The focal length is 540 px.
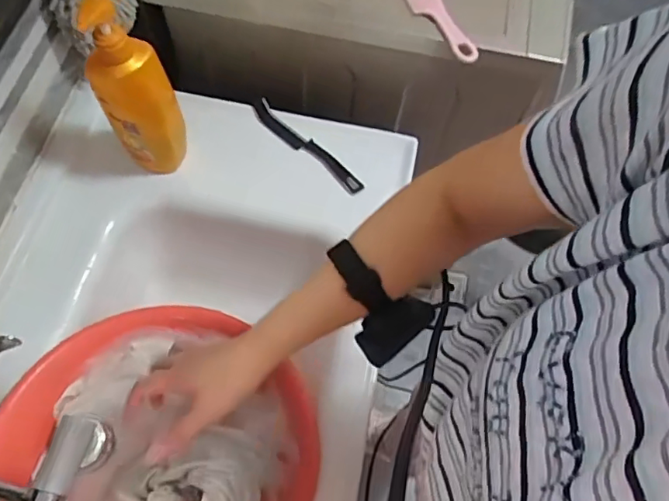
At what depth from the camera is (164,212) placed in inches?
29.67

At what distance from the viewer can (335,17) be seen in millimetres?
725

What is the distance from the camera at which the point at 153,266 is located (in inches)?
30.45

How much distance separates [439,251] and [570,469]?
214 millimetres

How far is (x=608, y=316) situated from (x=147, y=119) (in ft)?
1.823

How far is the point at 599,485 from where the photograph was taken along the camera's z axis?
9.56 inches

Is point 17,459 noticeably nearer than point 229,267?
Yes

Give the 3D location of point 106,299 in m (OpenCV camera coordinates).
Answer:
(-0.329, 0.070, 0.766)

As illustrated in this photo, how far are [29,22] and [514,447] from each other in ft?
2.359

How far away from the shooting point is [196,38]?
78.9 cm

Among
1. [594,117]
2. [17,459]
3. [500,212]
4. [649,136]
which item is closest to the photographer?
[649,136]

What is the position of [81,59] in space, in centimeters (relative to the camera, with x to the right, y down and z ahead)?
(-36.7, -27.7, 76.0)

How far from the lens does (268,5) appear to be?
753 mm

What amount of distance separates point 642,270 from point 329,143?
56.5 cm

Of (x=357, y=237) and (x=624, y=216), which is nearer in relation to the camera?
(x=624, y=216)

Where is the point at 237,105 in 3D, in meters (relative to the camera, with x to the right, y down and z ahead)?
(-0.146, -0.217, 0.794)

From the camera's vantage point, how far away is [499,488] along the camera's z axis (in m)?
0.301

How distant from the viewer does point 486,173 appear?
1.299 ft

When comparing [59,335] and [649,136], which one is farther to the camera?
[59,335]

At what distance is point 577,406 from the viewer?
0.264 m

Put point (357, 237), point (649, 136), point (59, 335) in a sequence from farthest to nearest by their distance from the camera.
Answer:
point (59, 335) > point (357, 237) > point (649, 136)

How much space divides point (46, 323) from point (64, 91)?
32.9 cm

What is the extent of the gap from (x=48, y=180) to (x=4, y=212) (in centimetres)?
6.7
